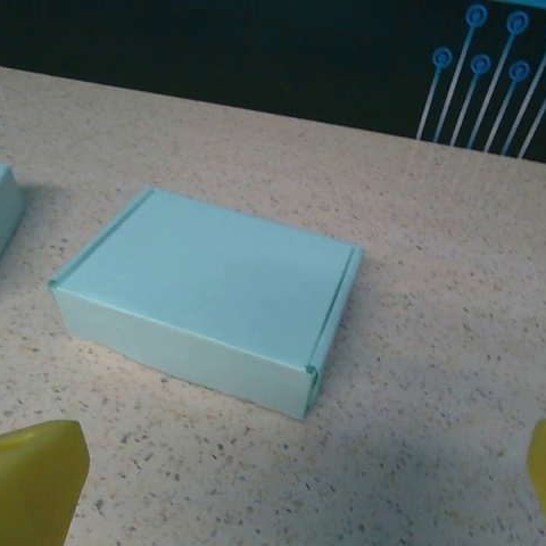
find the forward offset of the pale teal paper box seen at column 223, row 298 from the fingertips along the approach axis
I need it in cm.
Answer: 14.2 centimeters
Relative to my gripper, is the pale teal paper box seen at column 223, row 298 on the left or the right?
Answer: left
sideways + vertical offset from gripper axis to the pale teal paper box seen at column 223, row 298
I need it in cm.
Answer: 4.3 centimeters left; 4.4 centimeters down
